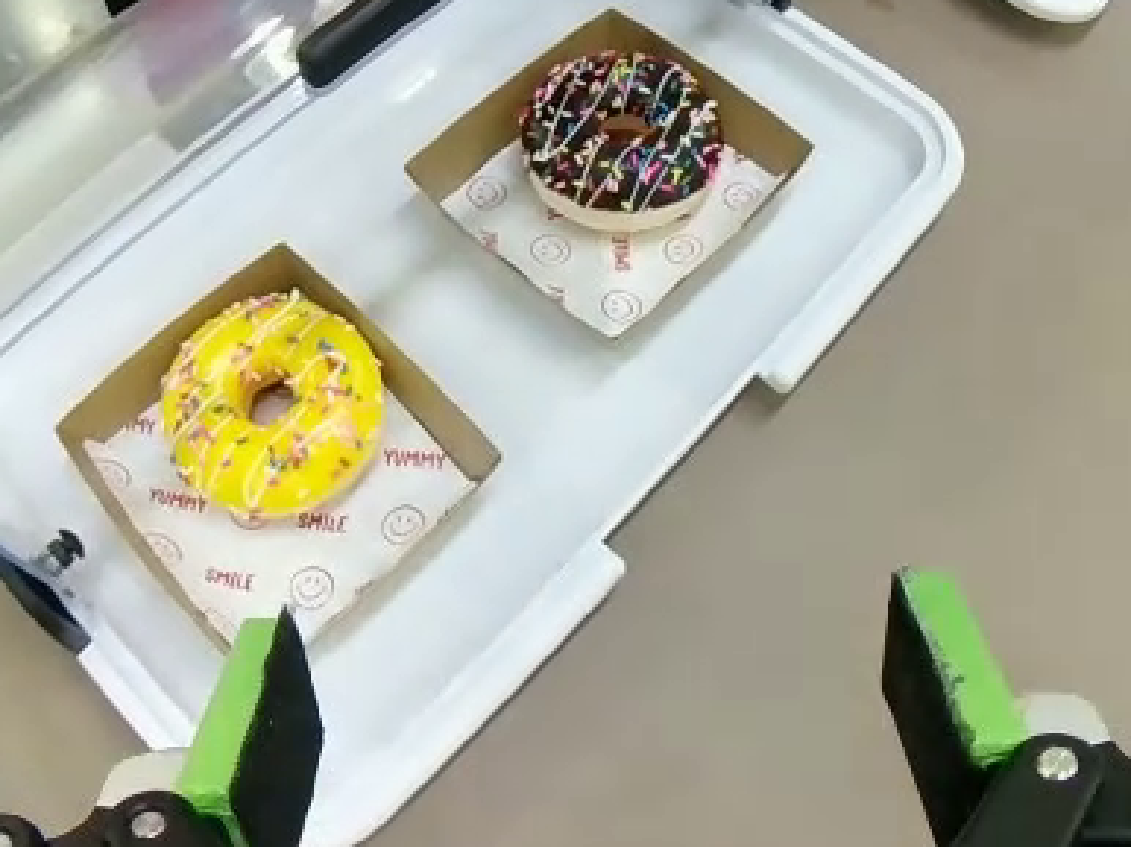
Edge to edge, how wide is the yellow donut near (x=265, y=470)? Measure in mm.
92 millimeters
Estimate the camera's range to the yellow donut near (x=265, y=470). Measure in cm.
39.8 centimeters
